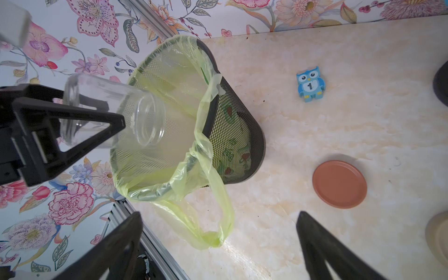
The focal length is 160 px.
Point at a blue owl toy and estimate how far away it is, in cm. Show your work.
Pixel: (311, 84)
Opposite edges: (305, 71), (315, 98)
Size in the image = √((315 − 305)² + (98 − 71)²) = 29 px
Actual size ≈ 6.6 cm
Depth = focal length × actual size ÷ size in the image = 160 × 6.6 ÷ 29 = 36.4 cm
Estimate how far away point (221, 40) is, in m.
0.584
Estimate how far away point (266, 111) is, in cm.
42.0
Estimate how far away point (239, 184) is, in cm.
41.1
